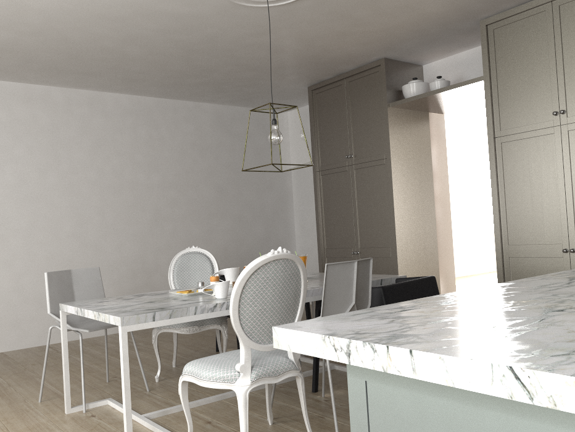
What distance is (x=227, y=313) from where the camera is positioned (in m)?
2.52

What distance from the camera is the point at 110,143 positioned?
5.40m

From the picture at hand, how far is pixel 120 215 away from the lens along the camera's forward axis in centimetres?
541

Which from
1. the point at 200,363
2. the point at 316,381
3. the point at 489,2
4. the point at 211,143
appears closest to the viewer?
the point at 200,363

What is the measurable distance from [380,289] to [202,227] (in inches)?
141

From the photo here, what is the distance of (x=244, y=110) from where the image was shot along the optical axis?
6.42m

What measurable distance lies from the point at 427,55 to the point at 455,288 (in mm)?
2229

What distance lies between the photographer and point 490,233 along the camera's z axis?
30.9 feet

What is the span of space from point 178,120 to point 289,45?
1.93 m

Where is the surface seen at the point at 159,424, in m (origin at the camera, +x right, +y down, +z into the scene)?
(-0.61, 1.00, 2.61)

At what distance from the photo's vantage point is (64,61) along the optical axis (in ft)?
14.5

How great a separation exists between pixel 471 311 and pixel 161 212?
16.3 ft

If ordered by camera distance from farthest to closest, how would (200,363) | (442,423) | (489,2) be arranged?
(489,2)
(200,363)
(442,423)

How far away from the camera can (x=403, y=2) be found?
3692 mm

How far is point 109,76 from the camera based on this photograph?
4913mm

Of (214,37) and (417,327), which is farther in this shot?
(214,37)

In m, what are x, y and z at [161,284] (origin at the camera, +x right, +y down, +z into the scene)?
(-1.30, 0.71, 5.64)

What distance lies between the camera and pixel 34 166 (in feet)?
16.2

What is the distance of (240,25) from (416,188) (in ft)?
7.17

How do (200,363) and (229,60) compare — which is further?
(229,60)

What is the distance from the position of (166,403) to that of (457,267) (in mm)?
6753

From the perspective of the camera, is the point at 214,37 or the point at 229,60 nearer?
the point at 214,37

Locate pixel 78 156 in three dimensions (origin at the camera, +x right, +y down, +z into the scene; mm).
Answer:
(-1992, -565, 5197)
